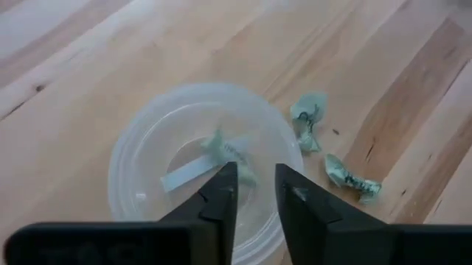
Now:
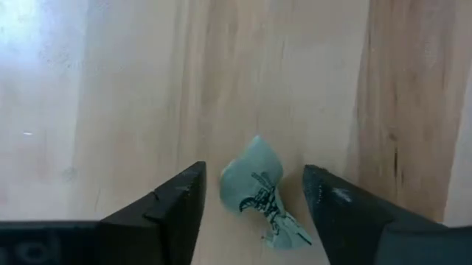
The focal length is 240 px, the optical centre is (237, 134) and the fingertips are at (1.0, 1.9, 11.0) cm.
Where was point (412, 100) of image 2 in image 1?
[389, 130]
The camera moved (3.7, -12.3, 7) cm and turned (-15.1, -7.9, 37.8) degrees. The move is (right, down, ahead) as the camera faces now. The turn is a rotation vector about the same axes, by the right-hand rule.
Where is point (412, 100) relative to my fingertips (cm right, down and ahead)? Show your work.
Same point in image 1: (389, 130)
Lens distortion: small
With the camera's turn undone = (389, 130) rotated by (15.1, 7.9, -37.8) degrees = (391, -61)
Parallax in y = -61 − 100 = -161 px
Pixels from centre = -61 − 134 = -195 px
Depth = (focal length × move down − pixels from centre × move ahead) / parallax = (240 × (-12.3) − (-195) × 7) / (-161) = (-2952 − (-1365)) / (-161) = -1587 / (-161) = 9.9 cm
Right of the camera = (x − centre x) × depth / focal length = (412 − 237) × 9.9 / 240 = 7.2 cm
Down from the camera = (y − centre y) × depth / focal length = (100 − 134) × 9.9 / 240 = -1.4 cm
Offset = (right, down, depth) − fingertips = (7.2, -1.4, 9.9) − (1.0, 1.9, 11.0) = (6.2, -3.3, -1.1) cm
Between the fingers? no
